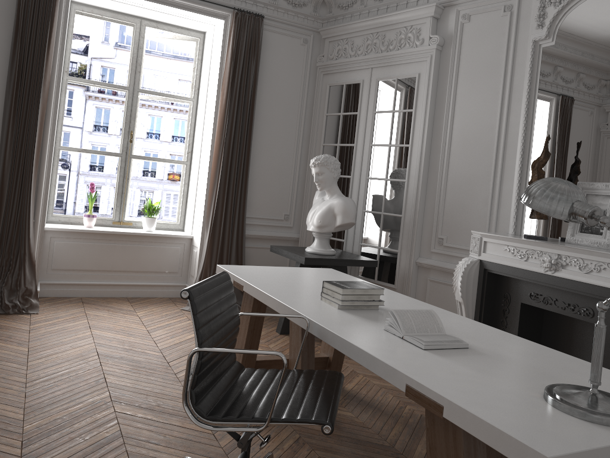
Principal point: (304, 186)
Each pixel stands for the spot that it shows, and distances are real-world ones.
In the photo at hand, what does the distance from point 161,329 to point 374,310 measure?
252 centimetres

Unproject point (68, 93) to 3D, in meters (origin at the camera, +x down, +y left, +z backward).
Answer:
(-1.43, 3.63, -8.10)

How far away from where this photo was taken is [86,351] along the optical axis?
377 centimetres

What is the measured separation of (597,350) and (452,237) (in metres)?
3.05

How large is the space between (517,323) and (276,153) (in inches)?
123

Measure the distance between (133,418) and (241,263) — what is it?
280 centimetres

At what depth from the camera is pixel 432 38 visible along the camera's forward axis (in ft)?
15.9

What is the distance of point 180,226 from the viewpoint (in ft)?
20.0

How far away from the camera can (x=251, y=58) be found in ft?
18.3

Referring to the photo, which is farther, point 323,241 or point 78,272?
point 78,272

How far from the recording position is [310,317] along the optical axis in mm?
2354

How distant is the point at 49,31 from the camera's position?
4.73 m

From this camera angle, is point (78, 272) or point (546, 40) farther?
point (78, 272)

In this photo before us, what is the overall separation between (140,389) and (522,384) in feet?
7.66

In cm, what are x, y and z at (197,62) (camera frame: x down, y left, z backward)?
(-143, 125, -610)

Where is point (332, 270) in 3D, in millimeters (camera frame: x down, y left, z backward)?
(619, -200, -3876)

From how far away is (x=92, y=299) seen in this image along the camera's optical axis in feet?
17.4

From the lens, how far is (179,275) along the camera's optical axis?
5791 mm

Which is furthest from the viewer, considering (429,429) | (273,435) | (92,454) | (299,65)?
(299,65)

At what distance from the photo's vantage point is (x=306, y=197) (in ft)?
19.4

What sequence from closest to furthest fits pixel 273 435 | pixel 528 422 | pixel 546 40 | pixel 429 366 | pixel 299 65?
pixel 528 422 → pixel 429 366 → pixel 273 435 → pixel 546 40 → pixel 299 65

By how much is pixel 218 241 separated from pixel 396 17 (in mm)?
2858

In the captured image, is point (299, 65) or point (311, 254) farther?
point (299, 65)
